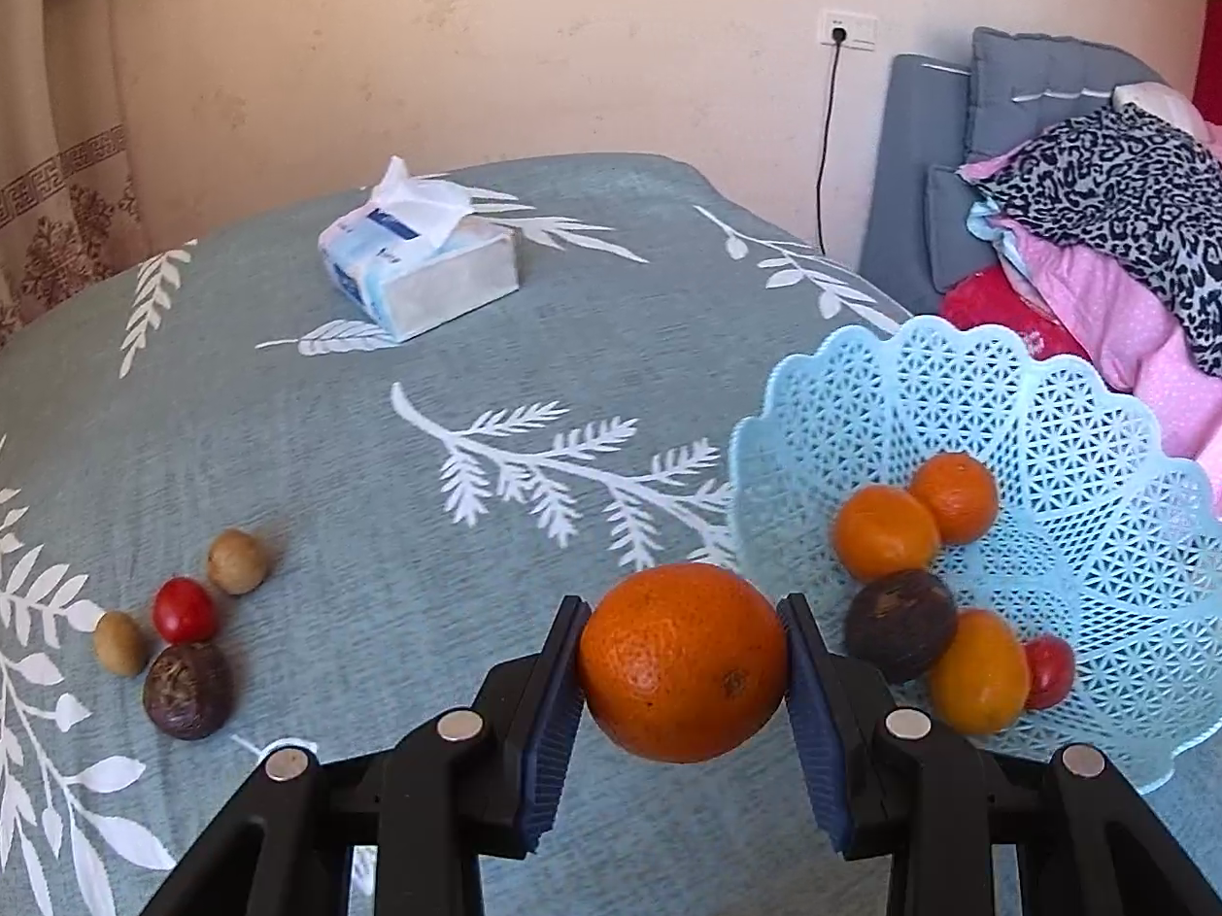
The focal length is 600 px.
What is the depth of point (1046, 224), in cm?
111.2
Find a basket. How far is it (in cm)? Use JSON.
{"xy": [1107, 552], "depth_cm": 21.7}
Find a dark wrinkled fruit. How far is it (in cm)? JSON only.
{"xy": [902, 622], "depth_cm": 17.1}
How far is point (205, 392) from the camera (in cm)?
27.6
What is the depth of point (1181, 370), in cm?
83.0
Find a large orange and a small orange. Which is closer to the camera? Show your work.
Large orange: pixel (681, 661), depth ~ 9.4 cm
Small orange: pixel (881, 534), depth ~ 20.2 cm
Comparison: 9.4 < 20.2
Closer: large orange
